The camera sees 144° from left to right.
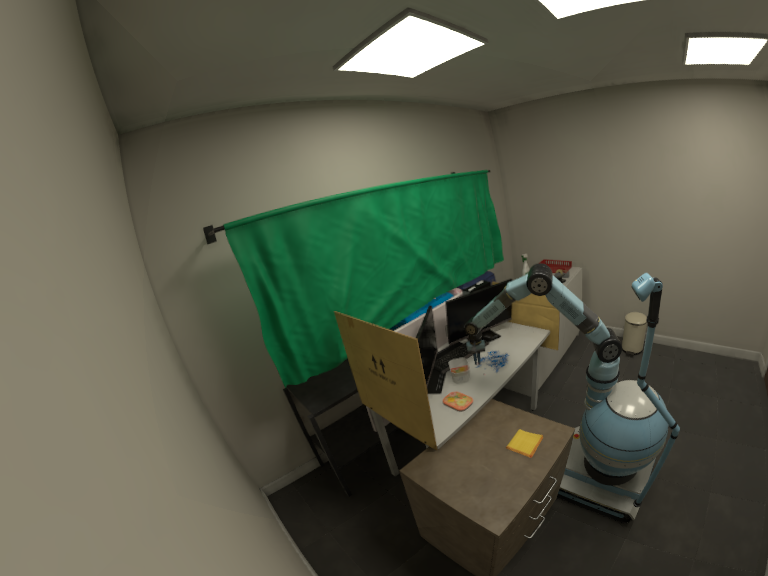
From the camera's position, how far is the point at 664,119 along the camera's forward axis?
1591mm

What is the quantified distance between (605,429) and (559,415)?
103.5 centimetres

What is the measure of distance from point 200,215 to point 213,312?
1.838ft

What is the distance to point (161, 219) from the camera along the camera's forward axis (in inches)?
52.47

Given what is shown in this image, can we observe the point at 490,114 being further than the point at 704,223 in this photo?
Yes

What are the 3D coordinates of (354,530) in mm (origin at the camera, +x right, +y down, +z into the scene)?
(-186, 1530, 1505)

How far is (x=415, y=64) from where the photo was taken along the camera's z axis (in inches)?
56.03

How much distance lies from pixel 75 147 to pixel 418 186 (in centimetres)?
182.4

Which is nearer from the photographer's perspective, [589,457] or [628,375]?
[589,457]

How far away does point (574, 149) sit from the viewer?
2.44 meters

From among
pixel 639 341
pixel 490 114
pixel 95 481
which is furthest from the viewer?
pixel 490 114

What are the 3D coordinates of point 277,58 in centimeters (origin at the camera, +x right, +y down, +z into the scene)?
(-48.9, -105.4, 107.1)

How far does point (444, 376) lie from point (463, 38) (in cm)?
185.6

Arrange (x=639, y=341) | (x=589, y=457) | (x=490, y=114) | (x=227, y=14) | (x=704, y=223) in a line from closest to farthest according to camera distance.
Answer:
(x=227, y=14), (x=589, y=457), (x=704, y=223), (x=639, y=341), (x=490, y=114)

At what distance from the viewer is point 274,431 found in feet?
6.15

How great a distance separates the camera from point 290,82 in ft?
4.55

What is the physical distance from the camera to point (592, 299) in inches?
111.99

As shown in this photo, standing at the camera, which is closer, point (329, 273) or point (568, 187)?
point (329, 273)

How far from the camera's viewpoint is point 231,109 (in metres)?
1.47

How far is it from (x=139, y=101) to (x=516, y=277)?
154.60 inches

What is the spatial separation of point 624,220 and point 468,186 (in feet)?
5.55

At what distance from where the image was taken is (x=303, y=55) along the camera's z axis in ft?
3.66

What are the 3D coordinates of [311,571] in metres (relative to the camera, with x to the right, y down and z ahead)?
(-0.405, 1.583, 1.155)
